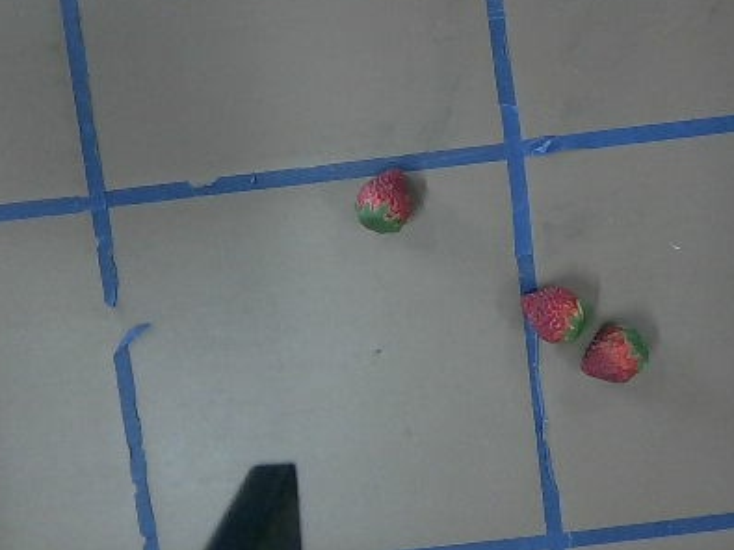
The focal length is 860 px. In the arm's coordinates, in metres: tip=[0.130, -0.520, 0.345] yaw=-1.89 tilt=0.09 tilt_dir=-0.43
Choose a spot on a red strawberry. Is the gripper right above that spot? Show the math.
Red strawberry: pixel (619, 352)
Where the gripper would land: (513, 257)
Offset right in the picture ≈ 0.058 m
Offset up in the picture ≈ -0.050 m
Picture right, in the arm's axes = (cos(yaw), sin(yaw)) = (cos(-1.89), sin(-1.89)) = (-0.314, -0.949)
Picture up, in the arm's axes = (-sin(yaw), cos(yaw)) = (0.949, -0.314)
Move = offset right · picture right + offset up · picture up = 0.058 · (-0.314, -0.949) + (-0.050) · (0.949, -0.314) = (-0.066, -0.039) m
Goal = tip + move = (0.130, -0.520) + (-0.066, -0.039) = (0.064, -0.559) m
Distance to move = √((-0.066)² + (-0.039)²) = 0.077 m
Lined up (within 0.02 m)? 0.077 ≥ 0.02, so no
